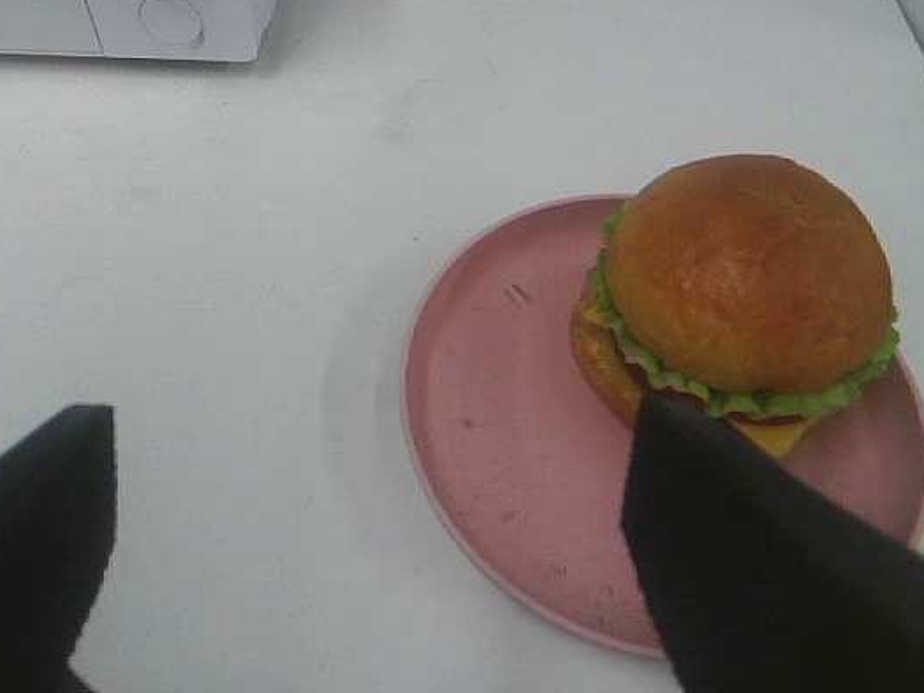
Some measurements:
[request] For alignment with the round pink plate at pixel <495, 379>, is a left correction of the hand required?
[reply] nope
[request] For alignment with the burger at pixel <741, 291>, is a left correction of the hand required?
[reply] nope
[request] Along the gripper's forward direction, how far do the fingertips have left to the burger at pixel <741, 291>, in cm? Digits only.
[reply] 17.8
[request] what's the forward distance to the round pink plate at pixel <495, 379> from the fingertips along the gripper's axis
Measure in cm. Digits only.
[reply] 24.8
